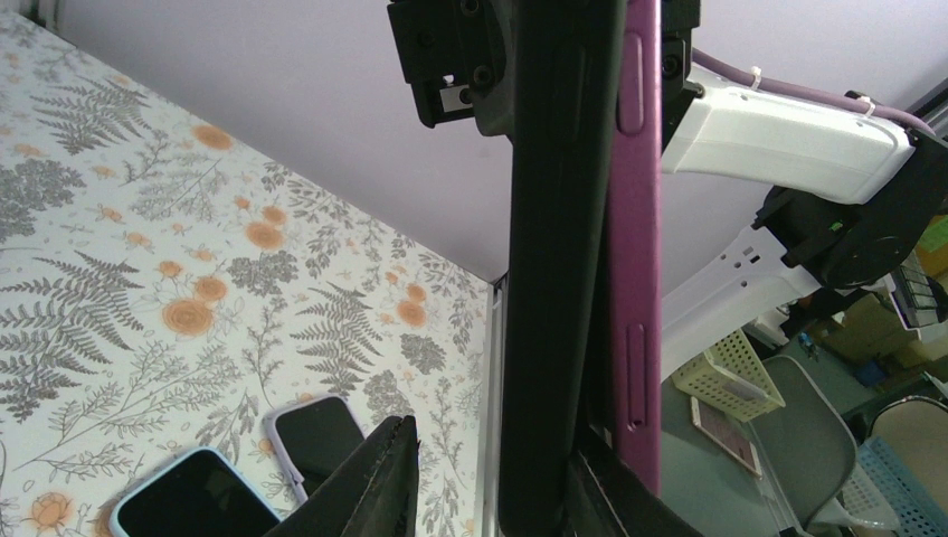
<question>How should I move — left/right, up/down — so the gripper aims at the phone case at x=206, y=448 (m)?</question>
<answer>left by 0.206 m; down by 0.202 m</answer>
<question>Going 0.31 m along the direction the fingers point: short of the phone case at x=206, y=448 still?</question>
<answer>no</answer>
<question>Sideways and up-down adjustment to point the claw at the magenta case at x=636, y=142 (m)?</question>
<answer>right by 0.021 m; up by 0.058 m</answer>
